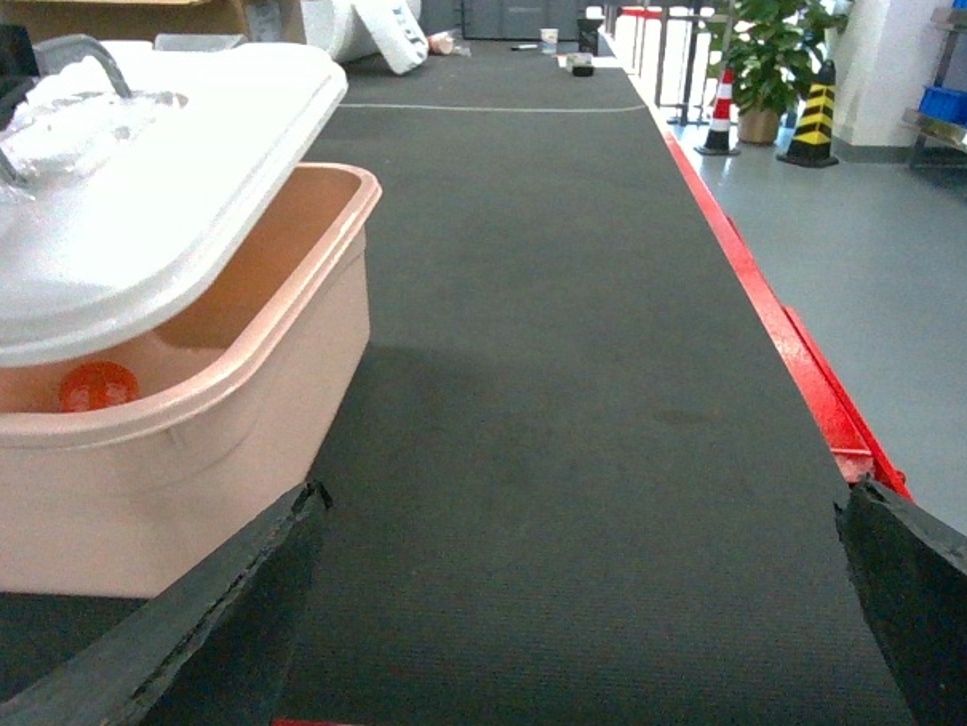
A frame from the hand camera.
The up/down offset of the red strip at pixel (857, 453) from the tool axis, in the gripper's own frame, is 21.3 centimetres down.
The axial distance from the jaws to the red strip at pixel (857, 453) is 28.0 centimetres.
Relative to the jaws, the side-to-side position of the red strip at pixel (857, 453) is 22.1 centimetres to the right.
